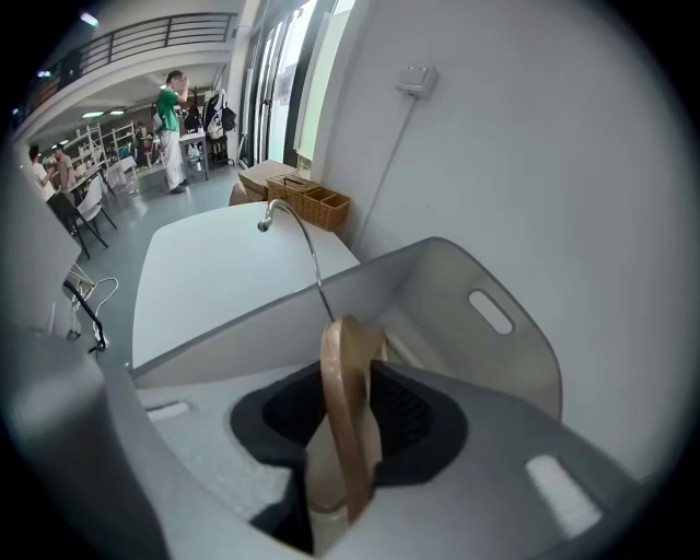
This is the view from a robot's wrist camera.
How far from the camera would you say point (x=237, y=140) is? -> 206.6 cm.
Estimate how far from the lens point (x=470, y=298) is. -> 21.5 cm.
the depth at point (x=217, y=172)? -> 219.8 cm.
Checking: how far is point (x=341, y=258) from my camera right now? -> 48.9 cm.
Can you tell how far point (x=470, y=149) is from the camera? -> 25.4 cm.
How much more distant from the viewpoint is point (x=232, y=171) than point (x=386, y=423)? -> 221.7 cm.
